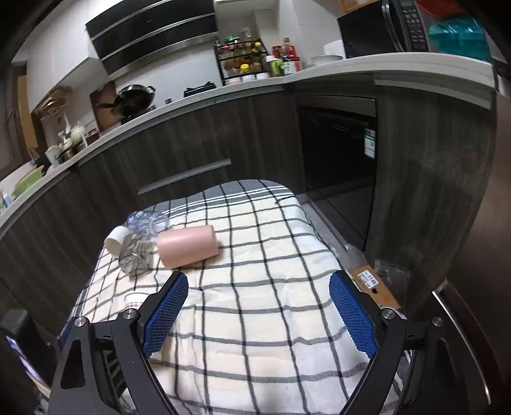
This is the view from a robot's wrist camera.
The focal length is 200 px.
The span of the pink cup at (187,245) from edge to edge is 66mm.
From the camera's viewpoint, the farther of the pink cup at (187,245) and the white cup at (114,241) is the white cup.
